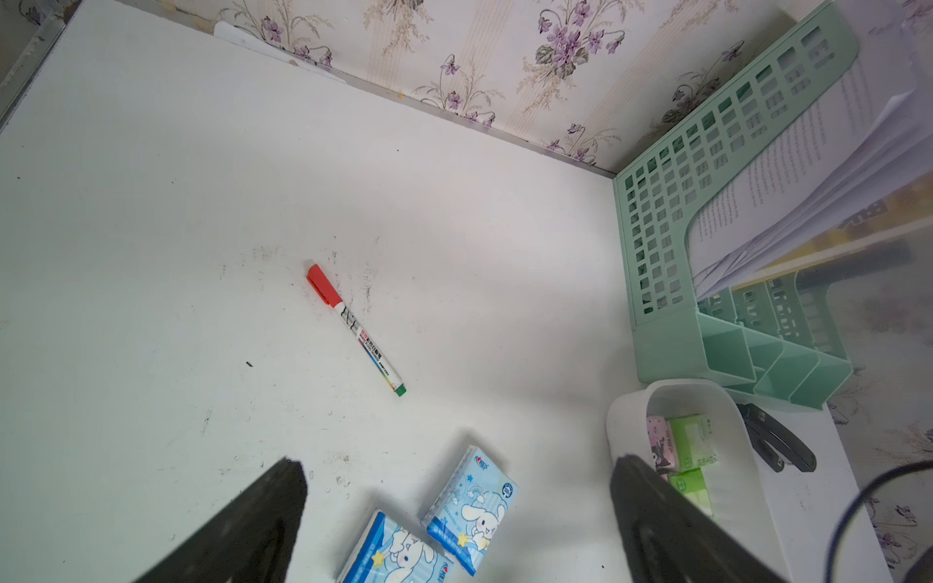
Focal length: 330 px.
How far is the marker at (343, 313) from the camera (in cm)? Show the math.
Real size ≈ 14.1 cm
Edges: (310, 268), (402, 394)
Size in the image = √((402 − 310)² + (394 − 268)²) = 156 px
Distance = focal length × real size ÷ size in the image = 330 × 14.1 ÷ 156 = 29.8 cm
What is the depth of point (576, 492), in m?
0.35
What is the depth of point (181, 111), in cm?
32.5
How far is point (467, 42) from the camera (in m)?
0.42
